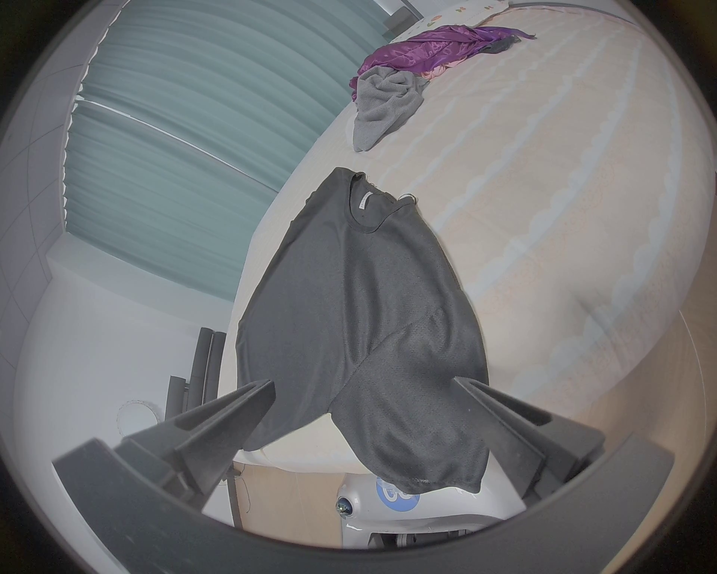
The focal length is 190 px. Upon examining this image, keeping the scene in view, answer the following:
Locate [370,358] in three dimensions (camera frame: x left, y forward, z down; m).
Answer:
(-0.011, 0.177, 0.067)

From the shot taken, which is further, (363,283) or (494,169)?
(363,283)

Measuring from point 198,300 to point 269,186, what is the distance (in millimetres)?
1726

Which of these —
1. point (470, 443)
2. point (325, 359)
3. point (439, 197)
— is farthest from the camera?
point (325, 359)

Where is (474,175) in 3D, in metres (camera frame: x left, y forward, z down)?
(-0.118, 0.163, -0.114)

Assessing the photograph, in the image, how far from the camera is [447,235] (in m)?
0.168

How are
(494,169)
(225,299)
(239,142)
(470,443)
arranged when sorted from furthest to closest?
(225,299), (239,142), (494,169), (470,443)

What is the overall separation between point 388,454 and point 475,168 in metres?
0.279

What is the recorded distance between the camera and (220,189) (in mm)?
1329

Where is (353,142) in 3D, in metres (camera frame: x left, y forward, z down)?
(0.012, 0.393, -0.340)

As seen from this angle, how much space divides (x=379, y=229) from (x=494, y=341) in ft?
0.593

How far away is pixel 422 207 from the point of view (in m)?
0.201

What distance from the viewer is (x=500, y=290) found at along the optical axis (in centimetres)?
11.9

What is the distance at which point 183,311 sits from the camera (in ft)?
5.932

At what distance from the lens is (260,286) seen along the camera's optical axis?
1.777 feet

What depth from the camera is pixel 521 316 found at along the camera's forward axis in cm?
10.3

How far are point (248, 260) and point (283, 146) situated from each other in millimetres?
946

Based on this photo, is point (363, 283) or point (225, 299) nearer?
point (363, 283)

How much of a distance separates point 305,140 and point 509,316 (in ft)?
5.513

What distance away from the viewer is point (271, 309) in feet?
1.396

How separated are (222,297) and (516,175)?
2903 millimetres

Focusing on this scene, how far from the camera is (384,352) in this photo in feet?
0.554

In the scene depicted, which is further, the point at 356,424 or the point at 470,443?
the point at 356,424
